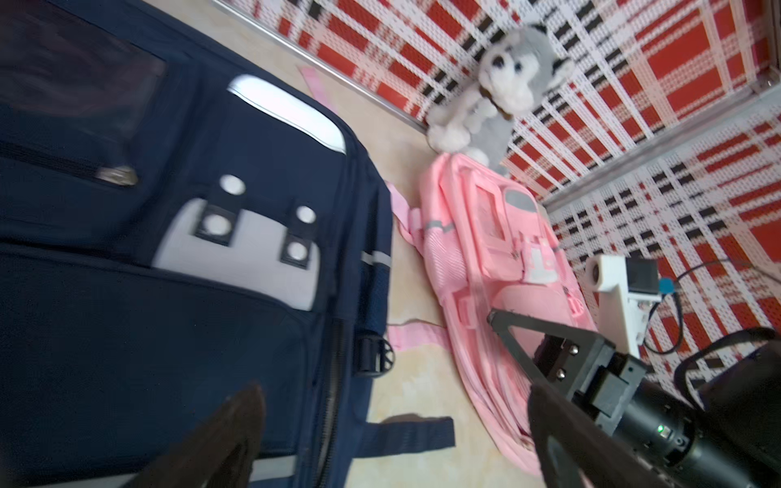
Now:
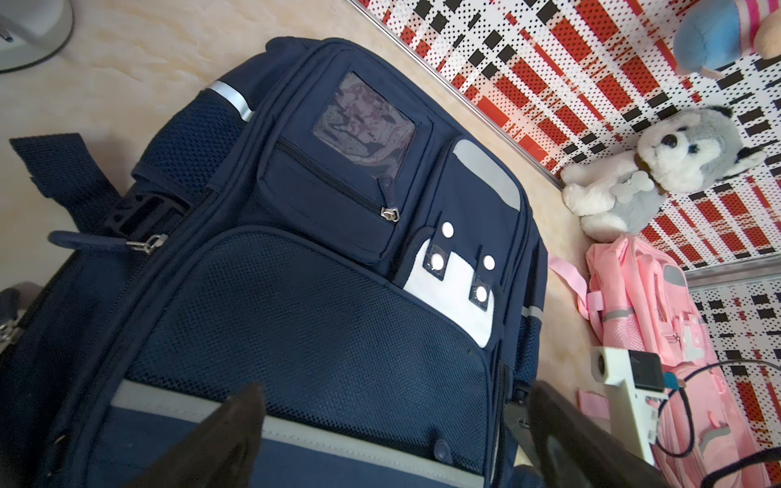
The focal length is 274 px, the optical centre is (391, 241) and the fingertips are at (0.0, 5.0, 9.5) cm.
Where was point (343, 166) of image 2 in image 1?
[14, 121]
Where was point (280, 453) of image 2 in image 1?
out of view
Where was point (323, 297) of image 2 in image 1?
out of view
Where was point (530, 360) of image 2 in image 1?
[378, 307]
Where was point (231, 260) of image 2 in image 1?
out of view
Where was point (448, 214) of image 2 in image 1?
[232, 166]
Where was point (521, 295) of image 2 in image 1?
[359, 243]
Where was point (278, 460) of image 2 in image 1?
out of view
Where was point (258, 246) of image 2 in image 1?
out of view
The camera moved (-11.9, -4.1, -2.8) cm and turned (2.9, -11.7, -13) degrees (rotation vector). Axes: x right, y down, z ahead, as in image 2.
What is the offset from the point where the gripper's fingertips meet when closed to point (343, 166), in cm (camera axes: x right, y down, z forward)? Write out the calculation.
Same point in image 1: (14, 121)
Lens distortion: small
With the camera's turn undone = (14, 121) rotated by (-2.9, 11.7, 13) degrees = (172, 100)
Parallax in x = 172 − 343 = -171 px
Pixels from centre = 172 − 391 = -219 px
Depth = (focal length × move right − pixels from centre × move ahead) ÷ parallax = (274 × (-11.9) − (-219) × (-2.8)) ÷ (-171) = (-3260.6 − 613.2) ÷ (-171) = -3873.8 ÷ (-171) = 22.7 cm
Right of the camera ≈ -4.0 cm
Down from the camera ≈ -5.8 cm
From the fingertips = (right, down, depth) − fingertips = (-4.0, -5.8, 22.7) − (0.0, 5.0, 9.5) = (-4.0, -10.8, 13.2) cm
Between the fingers? no
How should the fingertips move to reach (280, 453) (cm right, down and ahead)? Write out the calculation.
Same point in image 1: out of view, so can't triangulate
Depth by eye ≈ 14.1 cm
Right of the camera ≈ -5.7 cm
Down from the camera ≈ 10.3 cm
From the fingertips = (right, down, depth) − fingertips = (-5.7, 10.3, 14.1) − (0.0, 5.0, 9.5) = (-5.7, 5.3, 4.6) cm
Between the fingers? no
